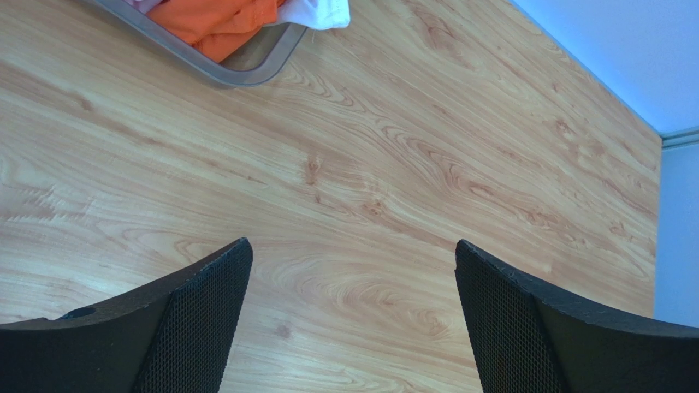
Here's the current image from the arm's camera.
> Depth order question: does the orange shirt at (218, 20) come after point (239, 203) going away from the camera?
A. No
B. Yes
A. No
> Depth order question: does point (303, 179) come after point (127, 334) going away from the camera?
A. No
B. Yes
B. Yes
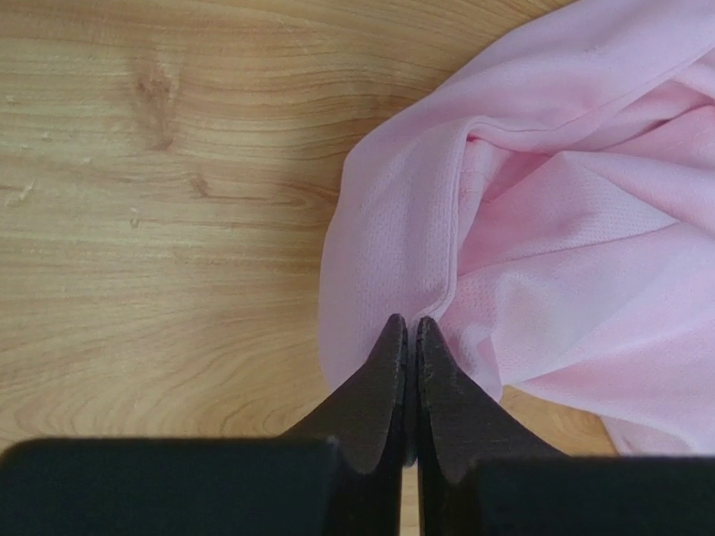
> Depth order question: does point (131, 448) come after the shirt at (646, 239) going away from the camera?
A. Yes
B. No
B. No
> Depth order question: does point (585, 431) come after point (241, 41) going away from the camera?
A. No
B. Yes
B. Yes
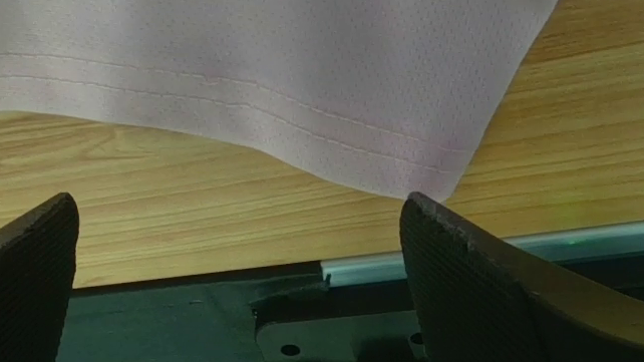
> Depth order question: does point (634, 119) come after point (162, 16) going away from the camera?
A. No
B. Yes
B. Yes
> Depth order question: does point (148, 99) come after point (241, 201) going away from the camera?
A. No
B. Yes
A. No
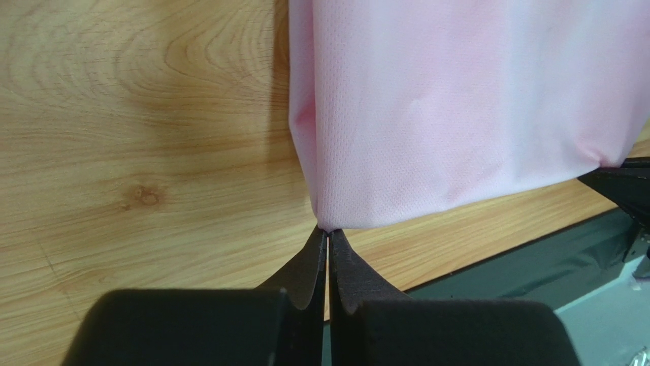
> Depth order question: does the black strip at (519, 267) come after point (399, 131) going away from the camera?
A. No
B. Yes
B. Yes
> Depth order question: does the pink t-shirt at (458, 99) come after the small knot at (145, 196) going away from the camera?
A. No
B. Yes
B. Yes
